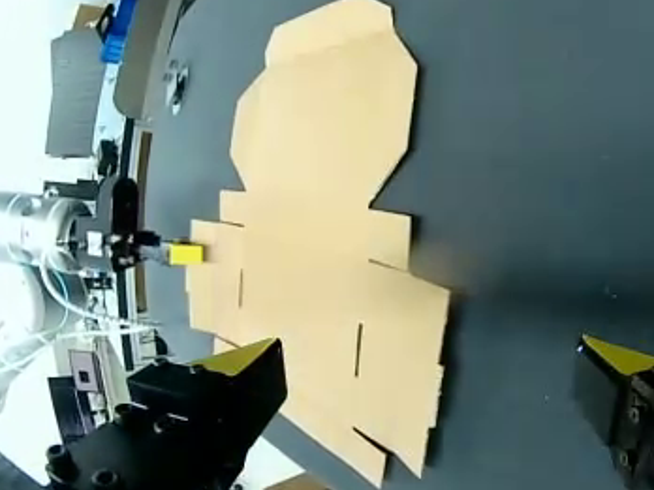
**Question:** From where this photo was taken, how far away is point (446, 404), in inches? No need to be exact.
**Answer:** 9 inches.

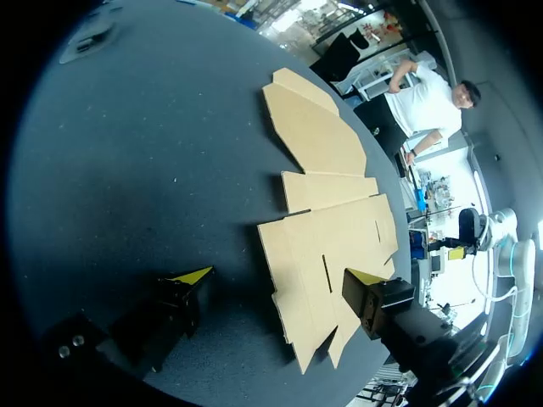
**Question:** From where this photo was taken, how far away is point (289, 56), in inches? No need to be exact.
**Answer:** 11 inches.

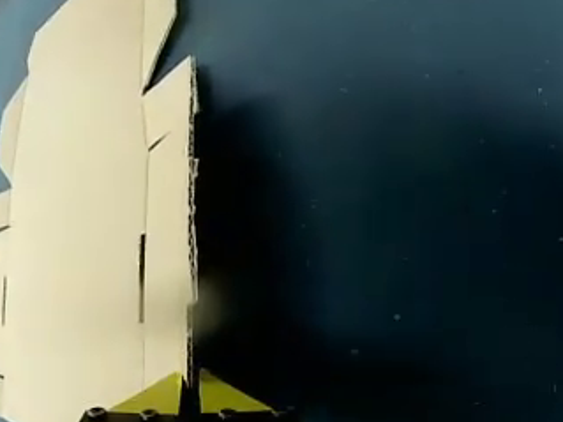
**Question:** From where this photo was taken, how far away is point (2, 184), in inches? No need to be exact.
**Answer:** 12 inches.

